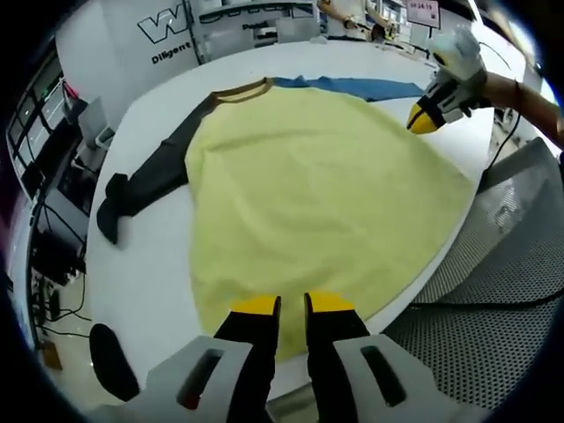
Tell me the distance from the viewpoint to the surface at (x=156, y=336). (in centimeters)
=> about 11.6 cm
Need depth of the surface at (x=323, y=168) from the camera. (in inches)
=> about 7.7 in
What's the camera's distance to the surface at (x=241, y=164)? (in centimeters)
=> about 20.8 cm
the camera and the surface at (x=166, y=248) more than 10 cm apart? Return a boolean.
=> true
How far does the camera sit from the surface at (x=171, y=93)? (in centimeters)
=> about 46.8 cm
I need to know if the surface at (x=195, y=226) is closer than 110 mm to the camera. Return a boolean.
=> false
